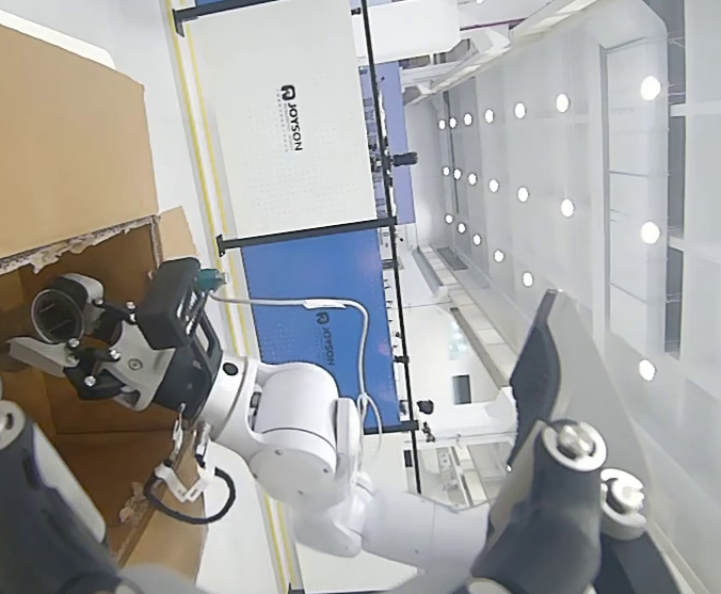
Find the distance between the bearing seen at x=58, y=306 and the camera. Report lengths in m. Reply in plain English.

Around 0.40 m.

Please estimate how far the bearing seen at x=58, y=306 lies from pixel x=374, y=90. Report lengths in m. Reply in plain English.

My estimate is 2.94 m.

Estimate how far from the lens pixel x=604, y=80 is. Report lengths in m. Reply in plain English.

Roughly 5.32 m.

